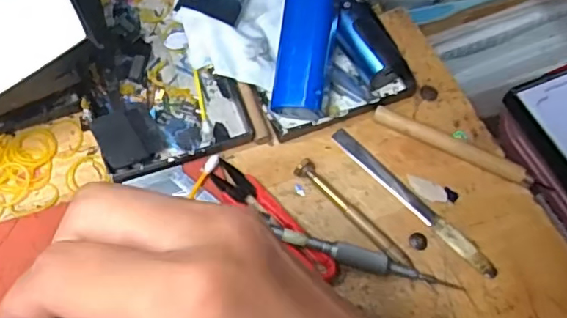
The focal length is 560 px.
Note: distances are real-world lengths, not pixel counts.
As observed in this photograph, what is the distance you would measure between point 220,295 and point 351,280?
0.210 metres

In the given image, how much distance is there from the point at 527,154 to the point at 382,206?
0.125 meters

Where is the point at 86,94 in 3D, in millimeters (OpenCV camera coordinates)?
(-136, -45, 376)

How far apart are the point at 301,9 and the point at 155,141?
0.129 metres

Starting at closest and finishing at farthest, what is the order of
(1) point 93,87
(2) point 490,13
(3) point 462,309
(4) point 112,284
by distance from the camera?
(4) point 112,284
(3) point 462,309
(1) point 93,87
(2) point 490,13

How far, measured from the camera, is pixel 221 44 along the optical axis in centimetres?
38.2

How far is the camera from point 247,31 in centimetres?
39.7

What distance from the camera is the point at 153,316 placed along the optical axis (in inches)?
5.81

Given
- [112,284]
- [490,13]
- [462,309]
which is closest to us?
[112,284]

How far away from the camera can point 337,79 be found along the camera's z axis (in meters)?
0.398

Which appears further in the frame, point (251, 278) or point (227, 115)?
point (227, 115)

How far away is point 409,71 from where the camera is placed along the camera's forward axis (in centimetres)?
40.5

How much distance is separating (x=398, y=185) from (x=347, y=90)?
7.5 centimetres

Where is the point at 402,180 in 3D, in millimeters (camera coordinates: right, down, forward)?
(76, 14, 374)

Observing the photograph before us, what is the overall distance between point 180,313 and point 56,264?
0.041 m

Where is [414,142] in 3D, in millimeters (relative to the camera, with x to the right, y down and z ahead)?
(86, -11, 385)

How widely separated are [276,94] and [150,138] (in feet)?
0.293

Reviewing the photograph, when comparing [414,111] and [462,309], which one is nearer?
[462,309]

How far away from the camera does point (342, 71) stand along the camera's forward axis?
15.76 inches

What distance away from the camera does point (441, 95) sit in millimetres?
404

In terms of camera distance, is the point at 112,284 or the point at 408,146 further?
the point at 408,146

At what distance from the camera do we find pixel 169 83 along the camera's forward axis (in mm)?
389

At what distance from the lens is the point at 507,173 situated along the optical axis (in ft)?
1.221
